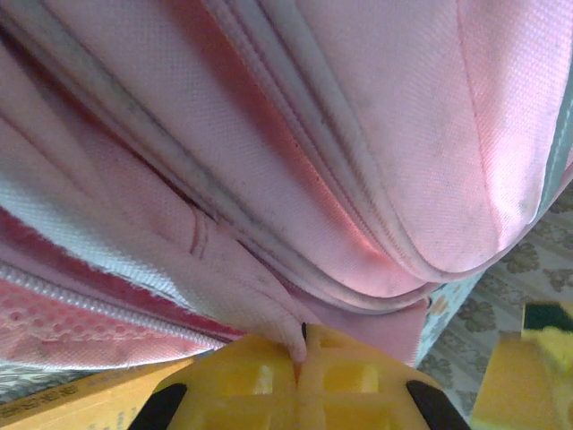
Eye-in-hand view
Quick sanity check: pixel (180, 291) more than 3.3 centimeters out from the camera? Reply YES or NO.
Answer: YES
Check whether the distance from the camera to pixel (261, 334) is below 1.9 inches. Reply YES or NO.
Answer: NO
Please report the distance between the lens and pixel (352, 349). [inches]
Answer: 3.0 inches
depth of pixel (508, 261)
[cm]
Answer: 68.6 centimeters
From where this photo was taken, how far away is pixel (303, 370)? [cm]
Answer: 6.8 centimeters
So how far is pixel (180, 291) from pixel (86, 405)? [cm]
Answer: 15.0 centimeters
